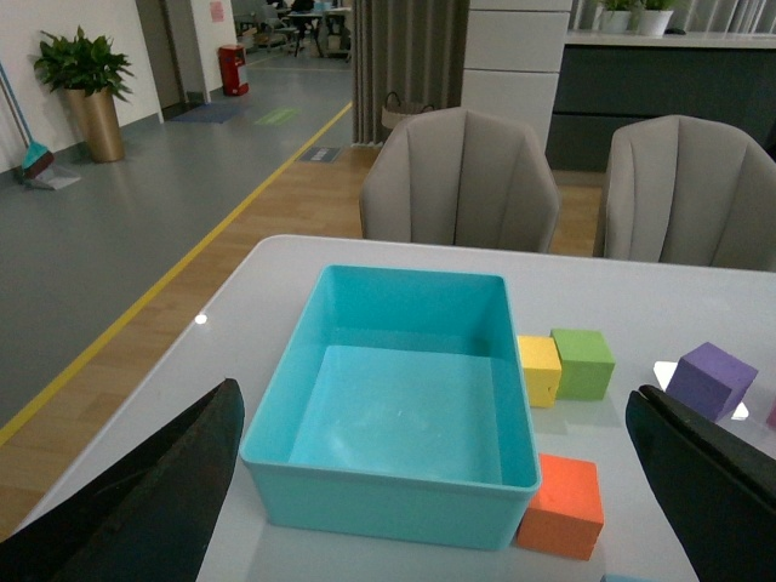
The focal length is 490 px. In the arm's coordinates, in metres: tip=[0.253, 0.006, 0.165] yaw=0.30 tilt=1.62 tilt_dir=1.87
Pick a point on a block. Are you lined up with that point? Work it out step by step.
Block: at (561, 524)
Spot straight below the gripper: below the picture
Offset right in the picture ≈ 0.145 m
Offset up in the picture ≈ 0.189 m
Picture right, in the arm's axes = (cos(yaw), sin(yaw)) = (cos(0.30), sin(0.30)) = (0.955, 0.296)
Picture up, in the arm's axes = (-sin(yaw), cos(yaw)) = (-0.296, 0.955)
Move = offset right × picture right + offset up × picture up = 0.145 × (0.955, 0.296) + 0.189 × (-0.296, 0.955) = (0.083, 0.223) m
Goal = tip + move = (0.253, 0.006) + (0.083, 0.223) = (0.336, 0.229) m
Length of the move = √(0.083² + 0.223²) = 0.238 m
Lined up (within 0.02 m)? 0.238 ≥ 0.02, so no
